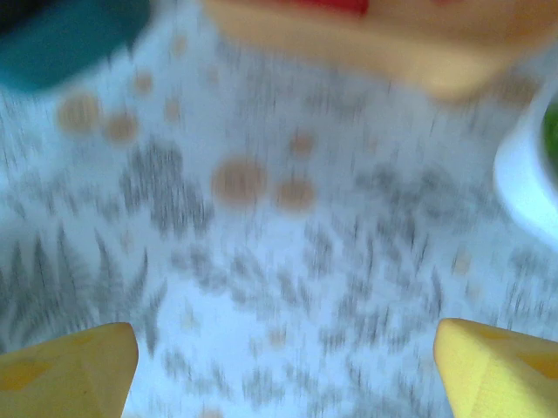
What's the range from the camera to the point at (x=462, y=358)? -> 8.1 cm.
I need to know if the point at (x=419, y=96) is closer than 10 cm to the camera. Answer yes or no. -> No.
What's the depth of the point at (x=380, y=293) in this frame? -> 22.5 cm.
